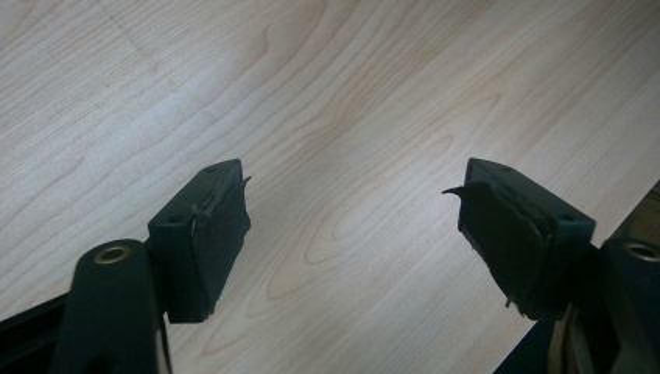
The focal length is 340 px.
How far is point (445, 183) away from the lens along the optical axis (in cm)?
22.2

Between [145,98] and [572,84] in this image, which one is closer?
[145,98]

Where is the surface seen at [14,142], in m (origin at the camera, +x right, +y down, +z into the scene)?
(-0.176, -0.025, 0.187)

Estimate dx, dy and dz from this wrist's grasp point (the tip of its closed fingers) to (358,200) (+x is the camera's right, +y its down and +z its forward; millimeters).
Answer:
(13, 13, 104)

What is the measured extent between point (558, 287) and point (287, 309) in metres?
0.153

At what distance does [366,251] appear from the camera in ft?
0.683

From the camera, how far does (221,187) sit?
0.291 feet

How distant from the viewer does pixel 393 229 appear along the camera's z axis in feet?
0.697

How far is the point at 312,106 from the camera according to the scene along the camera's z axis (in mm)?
215

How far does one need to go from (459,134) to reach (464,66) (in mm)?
50

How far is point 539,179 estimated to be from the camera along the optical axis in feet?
0.766

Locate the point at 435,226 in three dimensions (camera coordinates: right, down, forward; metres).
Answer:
(0.067, 0.025, 0.217)

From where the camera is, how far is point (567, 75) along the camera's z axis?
9.75 inches

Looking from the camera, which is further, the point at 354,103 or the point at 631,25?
the point at 631,25

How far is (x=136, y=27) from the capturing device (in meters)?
0.205

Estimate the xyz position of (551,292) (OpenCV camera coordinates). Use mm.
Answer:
(49, 23, 73)

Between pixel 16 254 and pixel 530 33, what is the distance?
1.167 ft

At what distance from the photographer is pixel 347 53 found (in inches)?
8.79

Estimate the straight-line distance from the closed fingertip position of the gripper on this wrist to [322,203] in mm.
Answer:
102

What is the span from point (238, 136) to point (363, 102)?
0.270 feet

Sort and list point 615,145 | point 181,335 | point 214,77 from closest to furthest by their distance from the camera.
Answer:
point 181,335 → point 214,77 → point 615,145

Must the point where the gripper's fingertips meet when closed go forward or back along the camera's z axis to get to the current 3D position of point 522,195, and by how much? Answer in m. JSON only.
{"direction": "back", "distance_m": 0.029}

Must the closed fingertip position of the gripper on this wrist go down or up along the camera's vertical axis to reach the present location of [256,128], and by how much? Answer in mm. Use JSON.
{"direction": "up", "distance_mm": 31}

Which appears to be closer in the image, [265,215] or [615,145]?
[265,215]

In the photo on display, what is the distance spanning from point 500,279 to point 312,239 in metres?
0.130

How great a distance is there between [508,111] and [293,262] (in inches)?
7.09

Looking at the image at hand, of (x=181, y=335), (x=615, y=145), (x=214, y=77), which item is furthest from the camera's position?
(x=615, y=145)
